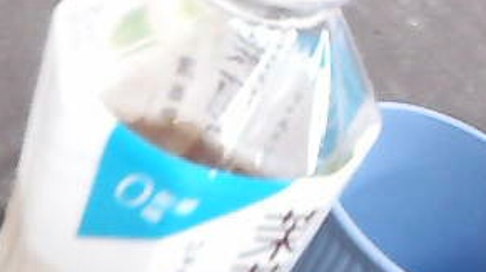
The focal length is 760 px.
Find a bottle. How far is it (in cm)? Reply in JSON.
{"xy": [202, 124], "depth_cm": 12.6}
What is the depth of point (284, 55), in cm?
12.4
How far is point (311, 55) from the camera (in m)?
0.126
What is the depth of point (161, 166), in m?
0.122
